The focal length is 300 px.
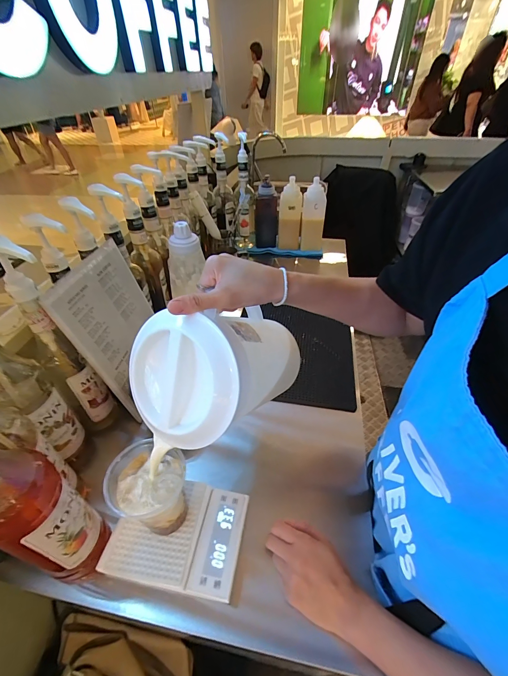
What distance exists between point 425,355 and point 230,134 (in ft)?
6.109

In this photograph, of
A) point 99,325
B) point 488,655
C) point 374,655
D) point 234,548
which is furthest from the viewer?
point 99,325

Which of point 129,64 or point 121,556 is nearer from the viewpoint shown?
point 121,556

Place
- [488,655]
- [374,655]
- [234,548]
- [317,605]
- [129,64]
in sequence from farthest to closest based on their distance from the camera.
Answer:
[129,64] > [234,548] > [317,605] > [374,655] > [488,655]

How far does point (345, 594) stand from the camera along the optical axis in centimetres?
37.1

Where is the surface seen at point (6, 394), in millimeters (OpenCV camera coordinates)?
(-328, 76, 404)

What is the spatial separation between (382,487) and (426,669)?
167mm

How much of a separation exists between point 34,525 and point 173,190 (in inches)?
29.84

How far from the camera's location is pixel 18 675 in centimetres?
61.1

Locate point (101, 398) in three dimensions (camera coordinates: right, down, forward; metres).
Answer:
(-0.273, 0.108, 0.546)

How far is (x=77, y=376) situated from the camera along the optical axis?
492 mm

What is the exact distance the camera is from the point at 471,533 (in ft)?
0.670

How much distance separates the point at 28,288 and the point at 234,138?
173.3 centimetres

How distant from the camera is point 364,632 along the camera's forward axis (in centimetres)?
33.9

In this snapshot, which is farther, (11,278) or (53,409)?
(53,409)

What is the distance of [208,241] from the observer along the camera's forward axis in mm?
995

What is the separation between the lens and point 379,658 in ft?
1.036

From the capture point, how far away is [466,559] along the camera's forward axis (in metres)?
0.207

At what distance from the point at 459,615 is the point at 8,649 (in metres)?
0.871

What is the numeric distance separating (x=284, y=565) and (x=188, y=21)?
4.866 feet

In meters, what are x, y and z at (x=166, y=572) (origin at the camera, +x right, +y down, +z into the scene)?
(-0.114, 0.304, 0.394)

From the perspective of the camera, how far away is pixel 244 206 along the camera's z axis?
3.463 feet
